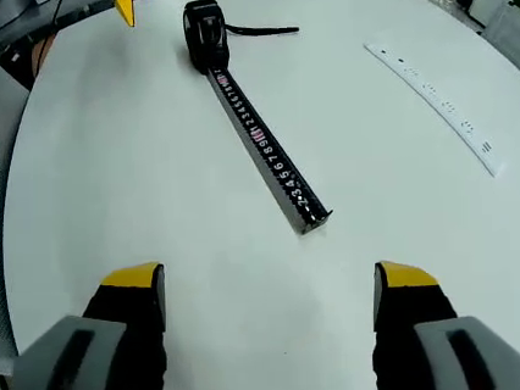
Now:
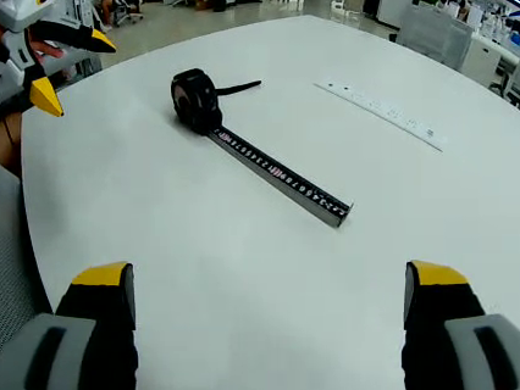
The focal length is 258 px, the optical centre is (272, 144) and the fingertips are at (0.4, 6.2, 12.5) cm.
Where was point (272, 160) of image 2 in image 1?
[260, 119]
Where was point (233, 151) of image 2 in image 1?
[223, 99]
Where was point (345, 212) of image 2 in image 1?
[319, 219]
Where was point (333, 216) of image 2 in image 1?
[300, 218]
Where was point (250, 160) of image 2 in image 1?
[236, 113]
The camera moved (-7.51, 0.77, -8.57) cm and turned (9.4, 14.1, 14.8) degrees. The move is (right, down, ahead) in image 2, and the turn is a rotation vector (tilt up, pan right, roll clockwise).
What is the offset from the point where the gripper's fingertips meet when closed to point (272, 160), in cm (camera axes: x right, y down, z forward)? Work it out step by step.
In image 1: (260, 119)
Lens distortion: small
Corrected for the turn = (260, 119) rotated by (-9.4, -14.1, -14.8) degrees = (194, 174)
Parallax in x = 194 - 272 = -78 px
Pixels from centre = 194 - 272 = -78 px
Depth = (focal length * move right - pixels from centre * move ahead) / parallax = (258 * (-7.51) - (-78) * (-8.57)) / (-78) = (-1937.58 - 668.46) / (-78) = -2606.04 / (-78) = 33.4 cm
Right of the camera = (x - centre x) * depth / focal length = (272 - 272) * 33.4 / 258 = 0.0 cm
Down from the camera = (y - centre y) * depth / focal length = (160 - 144) * 33.4 / 258 = 2.1 cm
From the fingertips = (right, down, depth) - fingertips = (0.0, 2.1, 33.4) - (0.4, 6.2, 12.5) = (-0.4, -4.1, 20.9) cm
Between the fingers? no
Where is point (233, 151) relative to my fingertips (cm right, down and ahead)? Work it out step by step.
In image 1: (223, 99)
Lens distortion: small
Corrected for the turn = (223, 99) rotated by (-9.4, -14.1, -14.8) degrees = (149, 163)
Parallax in x = 149 - 233 = -84 px
Pixels from centre = 149 - 272 = -123 px
Depth = (focal length * move right - pixels from centre * move ahead) / parallax = (258 * (-7.51) - (-123) * (-8.57)) / (-84) = (-1937.58 - 1054.11) / (-84) = -2991.69 / (-84) = 35.6 cm
Right of the camera = (x - centre x) * depth / focal length = (233 - 272) * 35.6 / 258 = -5.4 cm
Down from the camera = (y - centre y) * depth / focal length = (151 - 144) * 35.6 / 258 = 1.0 cm
From the fingertips = (right, down, depth) - fingertips = (-5.4, 1.0, 35.6) - (0.4, 6.2, 12.5) = (-5.8, -5.2, 23.1) cm
Between the fingers? no
